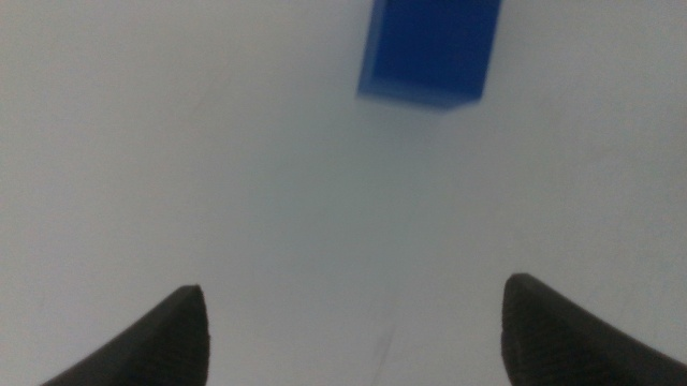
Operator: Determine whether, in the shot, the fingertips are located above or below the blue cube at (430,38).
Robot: below
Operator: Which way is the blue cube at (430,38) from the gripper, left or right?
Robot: right
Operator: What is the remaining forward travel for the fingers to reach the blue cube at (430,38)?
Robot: about 4.3 inches
